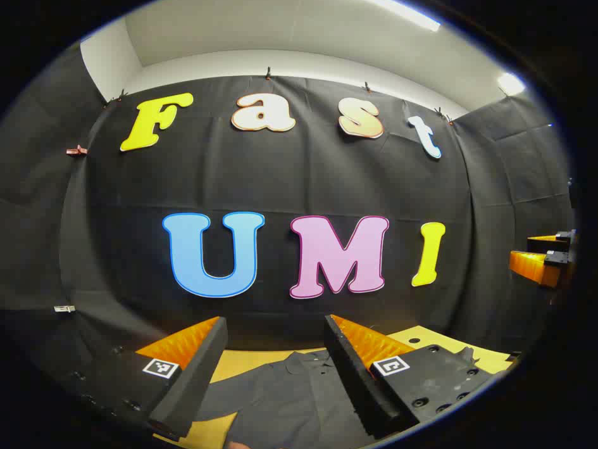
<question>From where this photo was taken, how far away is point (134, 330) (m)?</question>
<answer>about 0.480m</answer>
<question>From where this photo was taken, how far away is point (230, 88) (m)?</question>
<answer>about 0.626m</answer>
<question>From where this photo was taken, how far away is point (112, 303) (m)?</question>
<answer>about 0.457m</answer>
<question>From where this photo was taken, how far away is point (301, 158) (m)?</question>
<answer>about 0.662m</answer>
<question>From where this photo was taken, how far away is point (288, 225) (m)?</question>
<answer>about 0.643m</answer>
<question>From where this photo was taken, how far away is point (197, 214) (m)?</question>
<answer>about 0.571m</answer>
